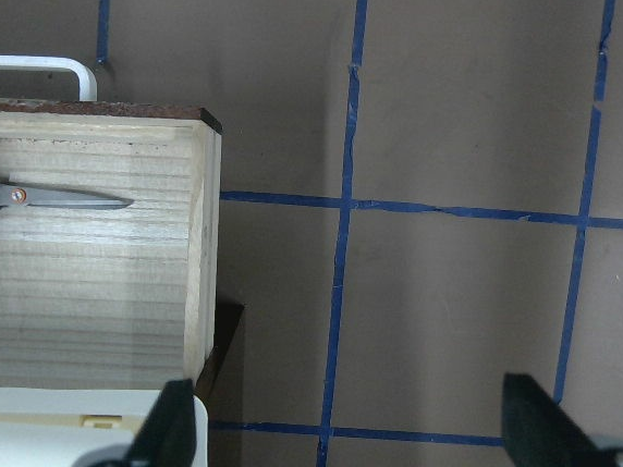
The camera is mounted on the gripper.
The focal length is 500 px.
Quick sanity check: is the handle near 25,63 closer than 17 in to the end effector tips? yes
